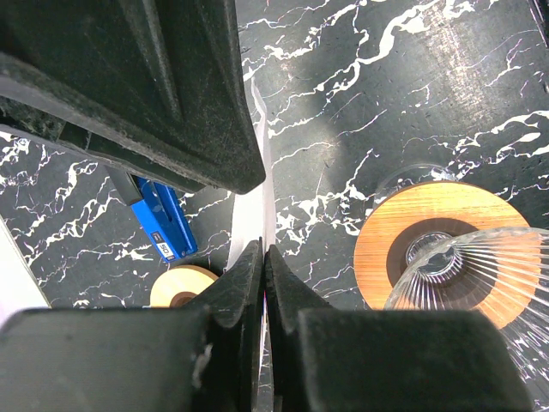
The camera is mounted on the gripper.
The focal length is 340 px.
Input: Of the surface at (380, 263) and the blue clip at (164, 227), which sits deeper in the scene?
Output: The blue clip at (164, 227).
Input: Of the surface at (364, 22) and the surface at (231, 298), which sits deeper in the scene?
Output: The surface at (364, 22).
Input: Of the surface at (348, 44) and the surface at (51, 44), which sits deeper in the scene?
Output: The surface at (348, 44).
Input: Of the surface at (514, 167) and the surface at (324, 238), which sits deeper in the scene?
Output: The surface at (324, 238).
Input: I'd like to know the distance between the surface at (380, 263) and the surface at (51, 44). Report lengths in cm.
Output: 19.3 cm.
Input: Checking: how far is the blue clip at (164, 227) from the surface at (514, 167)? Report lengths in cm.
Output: 35.7 cm.
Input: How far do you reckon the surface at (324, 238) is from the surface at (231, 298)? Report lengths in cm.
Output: 29.1 cm.
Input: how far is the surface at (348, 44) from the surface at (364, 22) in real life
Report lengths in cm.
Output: 2.2 cm.
